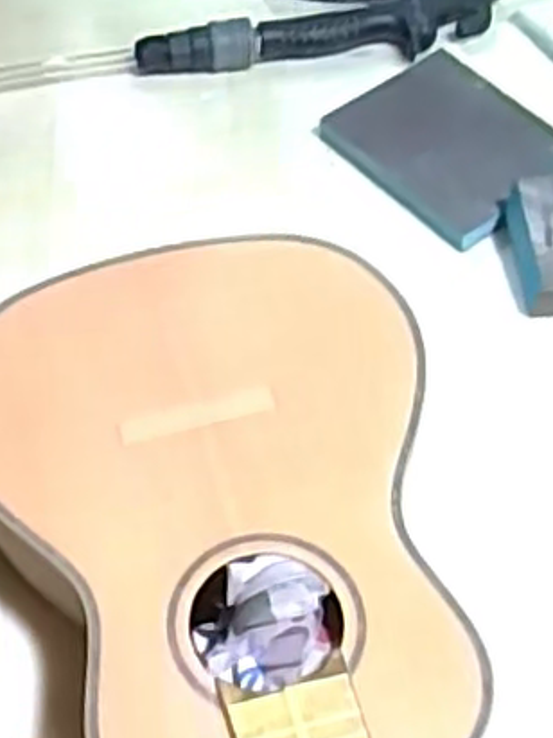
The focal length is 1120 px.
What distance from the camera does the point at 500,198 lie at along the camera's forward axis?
0.614 m

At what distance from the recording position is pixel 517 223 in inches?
23.41

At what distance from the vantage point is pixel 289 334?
484 millimetres

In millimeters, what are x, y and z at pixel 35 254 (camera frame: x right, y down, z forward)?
(-133, -63, 623)

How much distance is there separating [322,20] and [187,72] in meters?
0.087

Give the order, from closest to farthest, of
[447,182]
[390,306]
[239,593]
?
1. [239,593]
2. [390,306]
3. [447,182]

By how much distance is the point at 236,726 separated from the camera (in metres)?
0.390

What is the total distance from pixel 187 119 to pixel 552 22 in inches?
9.46

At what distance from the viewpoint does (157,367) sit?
479mm

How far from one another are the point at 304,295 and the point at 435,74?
0.235 meters

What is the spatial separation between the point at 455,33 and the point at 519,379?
24.6 cm

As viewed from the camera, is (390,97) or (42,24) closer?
(390,97)

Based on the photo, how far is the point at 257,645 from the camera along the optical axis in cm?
41.8

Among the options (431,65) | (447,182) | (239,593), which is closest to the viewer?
(239,593)

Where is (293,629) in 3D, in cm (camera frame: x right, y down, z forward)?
(0.7, 9.8, 41.7)

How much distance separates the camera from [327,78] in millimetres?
704

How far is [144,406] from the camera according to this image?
470 millimetres

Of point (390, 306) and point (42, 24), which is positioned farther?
point (42, 24)

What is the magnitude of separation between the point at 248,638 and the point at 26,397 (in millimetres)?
142

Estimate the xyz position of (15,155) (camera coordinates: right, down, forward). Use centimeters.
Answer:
(-15.2, -12.3, 66.3)

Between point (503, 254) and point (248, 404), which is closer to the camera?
point (248, 404)

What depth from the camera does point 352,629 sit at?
0.416 meters

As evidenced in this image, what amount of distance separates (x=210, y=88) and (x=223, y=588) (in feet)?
1.192
